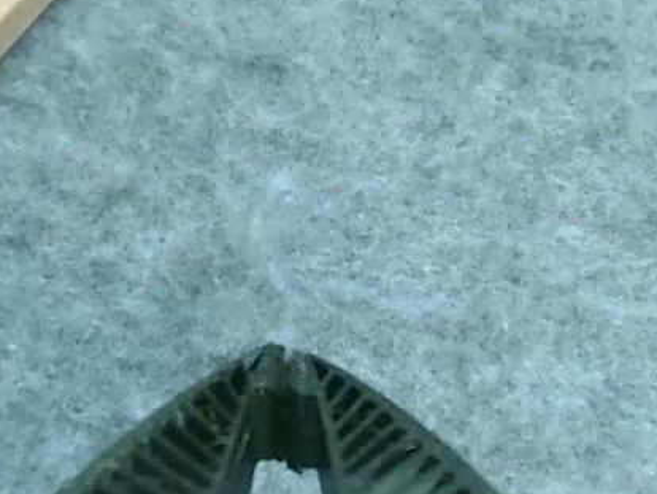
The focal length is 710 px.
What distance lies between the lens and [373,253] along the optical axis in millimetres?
157

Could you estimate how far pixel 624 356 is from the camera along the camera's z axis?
0.159m

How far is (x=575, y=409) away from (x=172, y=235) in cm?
9.4

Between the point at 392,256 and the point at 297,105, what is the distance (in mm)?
41

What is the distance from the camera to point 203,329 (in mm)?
148

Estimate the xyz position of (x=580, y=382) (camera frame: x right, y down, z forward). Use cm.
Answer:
(5.5, 2.9, 15.6)

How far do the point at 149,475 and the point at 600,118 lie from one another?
13.4 cm

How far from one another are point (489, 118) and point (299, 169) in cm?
4.8

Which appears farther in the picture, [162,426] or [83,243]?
[83,243]

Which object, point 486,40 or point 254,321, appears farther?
point 486,40

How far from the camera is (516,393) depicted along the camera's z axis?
0.154 metres

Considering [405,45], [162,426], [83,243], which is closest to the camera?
[162,426]

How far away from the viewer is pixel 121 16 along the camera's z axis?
163 millimetres

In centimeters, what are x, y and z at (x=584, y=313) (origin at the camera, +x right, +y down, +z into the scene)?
(5.7, 1.5, 16.0)

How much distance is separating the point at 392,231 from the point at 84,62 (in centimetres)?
7.8

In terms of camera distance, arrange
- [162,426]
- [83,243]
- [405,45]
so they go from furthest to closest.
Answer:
[405,45] → [83,243] → [162,426]

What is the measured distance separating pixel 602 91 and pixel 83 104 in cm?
12.2

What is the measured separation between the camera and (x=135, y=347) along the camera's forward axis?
145mm

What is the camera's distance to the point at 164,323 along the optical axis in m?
0.147

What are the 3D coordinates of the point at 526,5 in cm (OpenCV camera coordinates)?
(4.9, -6.0, 17.8)

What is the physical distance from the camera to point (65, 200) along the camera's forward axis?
15.1 centimetres

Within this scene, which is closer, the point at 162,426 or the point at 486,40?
the point at 162,426

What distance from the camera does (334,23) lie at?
0.170 meters
